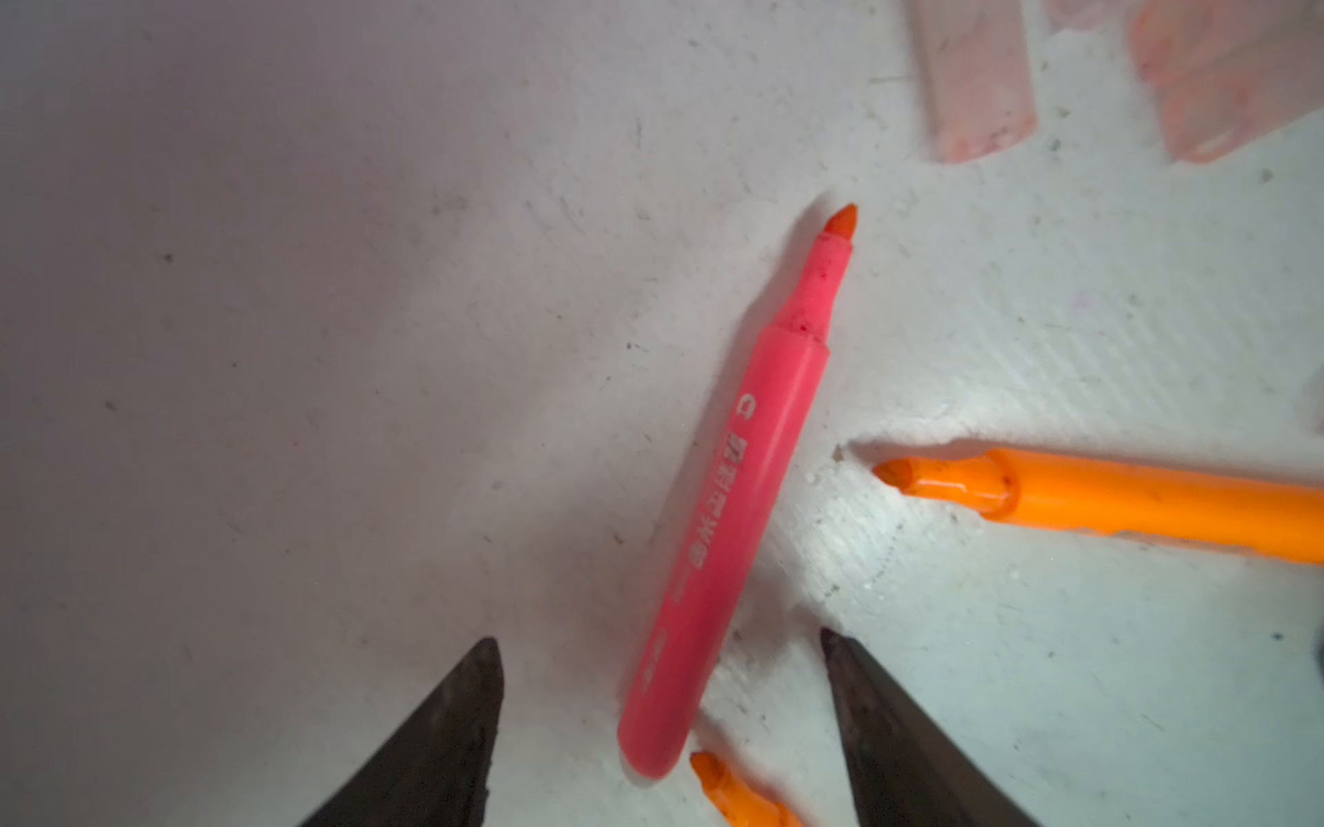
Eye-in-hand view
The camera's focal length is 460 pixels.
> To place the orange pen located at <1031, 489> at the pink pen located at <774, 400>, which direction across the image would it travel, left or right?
Left.
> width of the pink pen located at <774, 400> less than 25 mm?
Yes.
